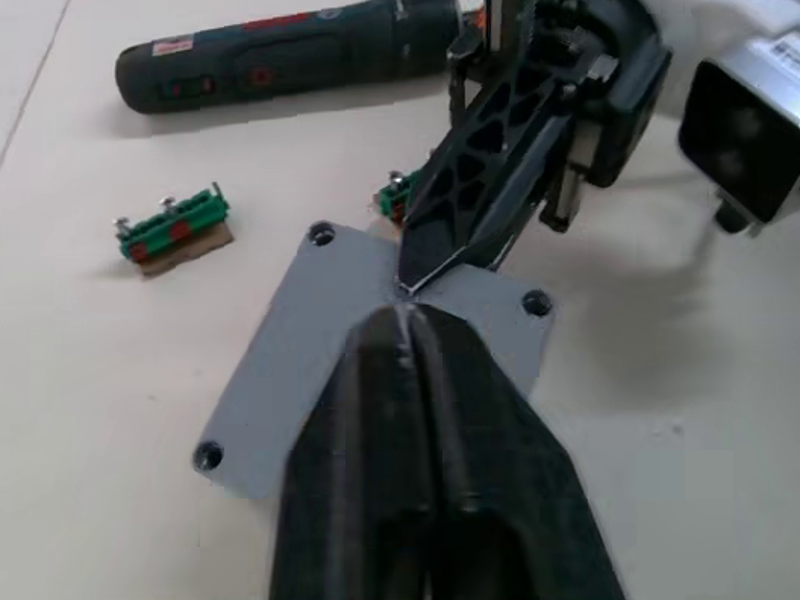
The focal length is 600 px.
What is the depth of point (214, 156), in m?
0.295
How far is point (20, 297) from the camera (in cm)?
26.2
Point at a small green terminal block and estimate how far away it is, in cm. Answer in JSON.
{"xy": [188, 223], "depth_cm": 25.2}
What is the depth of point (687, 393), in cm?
20.0
